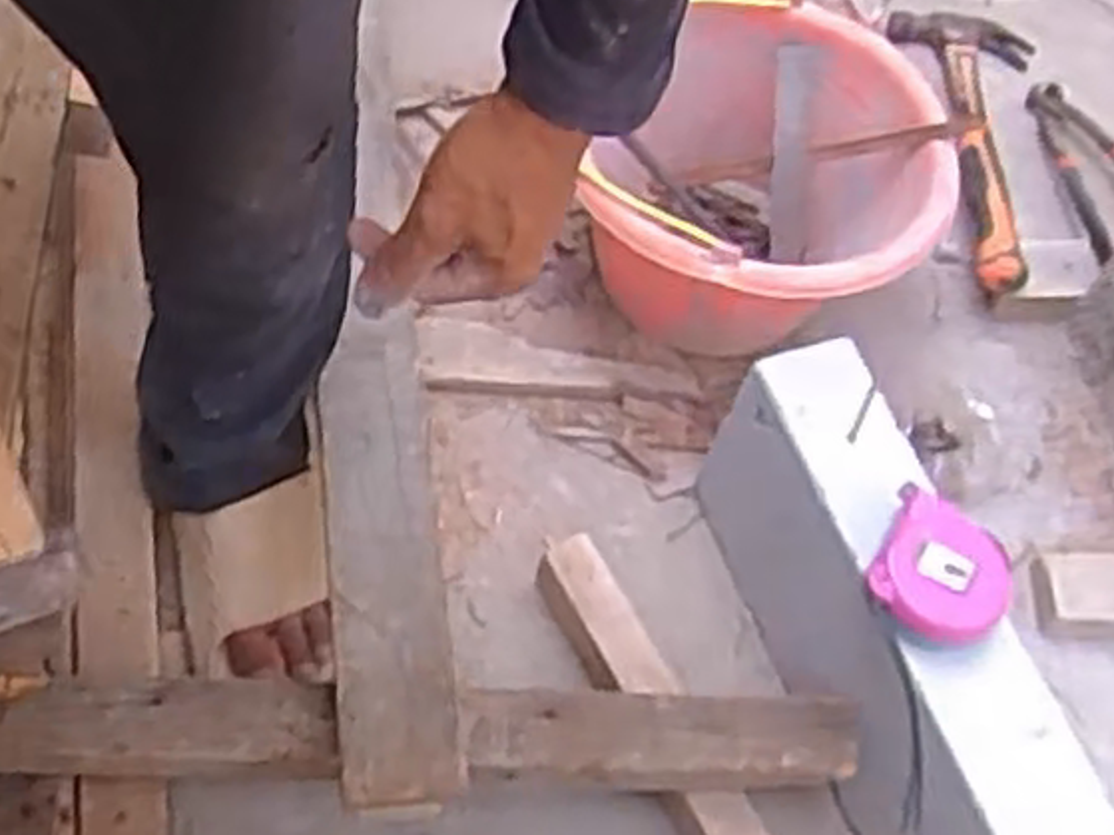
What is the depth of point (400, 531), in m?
0.900
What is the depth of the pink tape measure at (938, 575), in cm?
85.6
